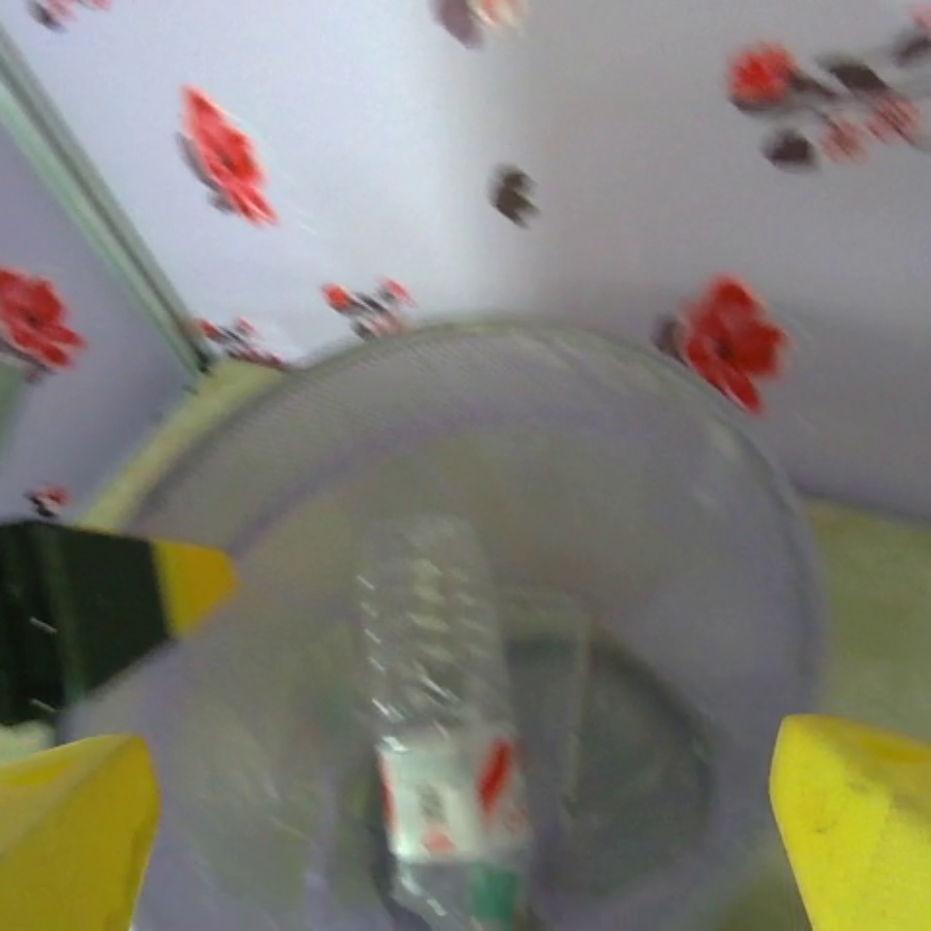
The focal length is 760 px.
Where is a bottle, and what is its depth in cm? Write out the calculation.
Location: (431, 718)
Opposite edges: (373, 736), (513, 717)
Apparent size = sqrt((513 - 373)^2 + (736 - 717)^2) = 141 px
Physical size ≈ 6.7 cm
Depth = focal length * physical size / apparent size = 760 * 6.7 / 141 = 36.1 cm
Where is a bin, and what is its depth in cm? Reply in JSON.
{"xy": [734, 563], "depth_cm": 28.6}
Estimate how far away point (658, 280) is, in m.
0.492
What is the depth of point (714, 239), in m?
0.449
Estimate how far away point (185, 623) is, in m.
0.259
